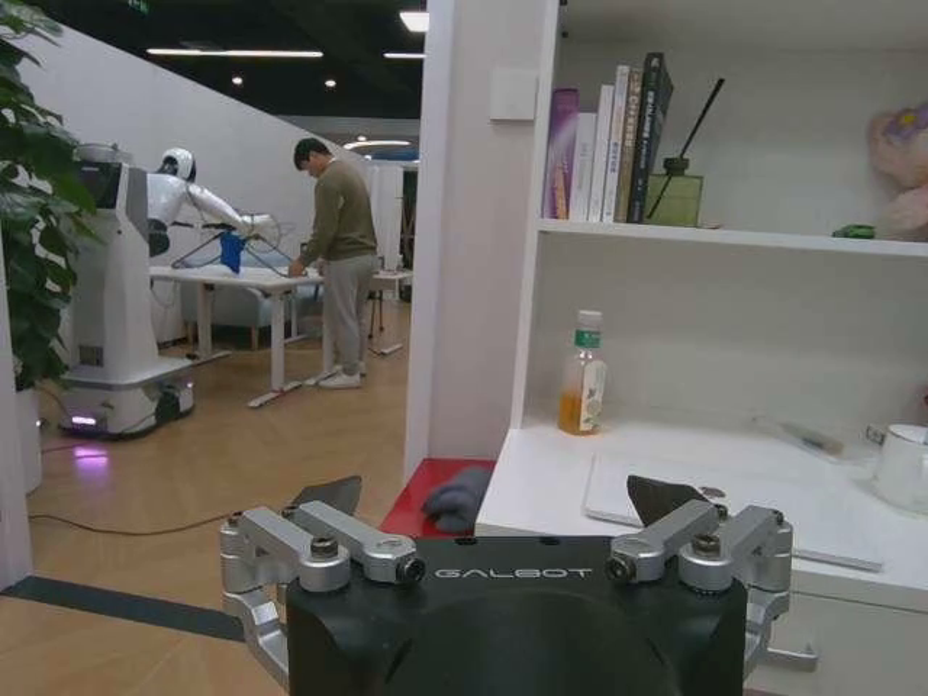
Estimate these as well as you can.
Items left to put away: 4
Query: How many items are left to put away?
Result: There are 4 items left to put away.
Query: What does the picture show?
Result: A robot gripper faces a white desk and shelf with books and a bottle, while a man stands at a table near a white robot in the background.
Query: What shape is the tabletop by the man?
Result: Flat and rectangular
Query: The orange bottle seen at (585, 373) less wide than 1 inch? Write 1 for yes and 0 for no.
Result: 0
Query: Need to know how long the orange bottle seen at (585, 373) is before moving on. No need to be exact. Tell me briefly.
Result: It measures roughly 8 inches.
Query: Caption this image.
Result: Robot gripper by a white desk and shelf
